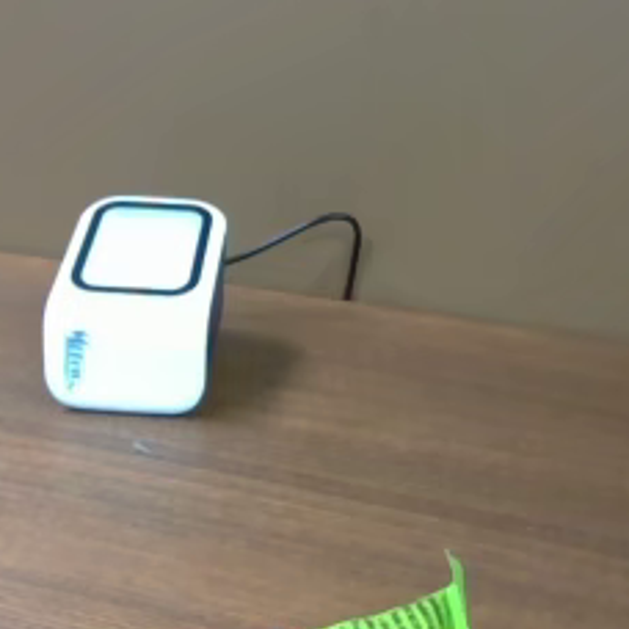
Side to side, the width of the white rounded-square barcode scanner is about 9 cm.
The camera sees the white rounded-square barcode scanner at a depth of 48 cm.
